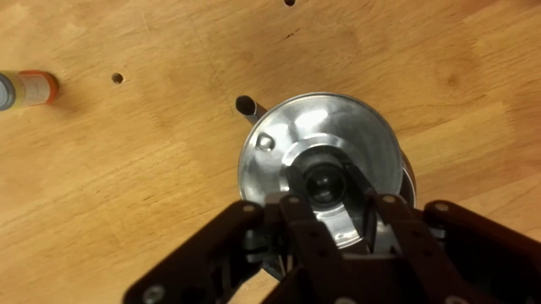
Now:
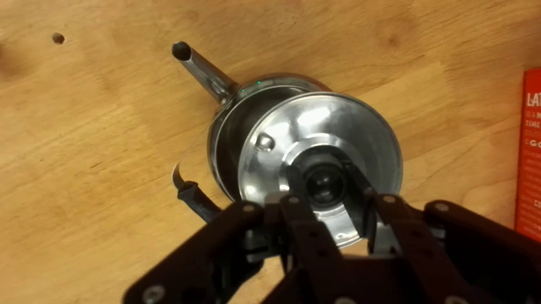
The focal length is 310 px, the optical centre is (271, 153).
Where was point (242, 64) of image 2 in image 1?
hidden
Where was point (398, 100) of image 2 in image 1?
[454, 140]
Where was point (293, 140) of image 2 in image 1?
moved
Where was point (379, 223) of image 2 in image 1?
on the gripper
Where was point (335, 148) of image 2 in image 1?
moved
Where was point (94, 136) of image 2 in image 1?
[147, 170]
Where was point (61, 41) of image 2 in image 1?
[119, 81]
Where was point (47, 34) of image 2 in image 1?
[107, 74]
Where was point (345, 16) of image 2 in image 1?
[403, 56]
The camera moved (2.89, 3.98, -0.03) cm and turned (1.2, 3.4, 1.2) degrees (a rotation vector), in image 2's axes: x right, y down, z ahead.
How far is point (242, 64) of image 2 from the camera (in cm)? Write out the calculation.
Match in image 1: hidden, so can't triangulate
Depth ≈ 27.1 cm
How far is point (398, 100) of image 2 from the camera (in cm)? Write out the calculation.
Match in image 1: (454, 140)
Lens distortion: small
Corrected for the turn = (454, 140) rotated by (-1.2, -3.4, -1.2) degrees = (430, 143)
Shift in y = 143 - 100 = 43 px
Pixels from centre = 143 - 153 = -10 px
Depth = (focal length × move down - pixels from centre × move ahead) / shift = (310 × 3.98 - (-10) × (-0.03)) / 43 = (1233.8 - 0.3) / 43 = 1233.5 / 43 = 28.7 cm
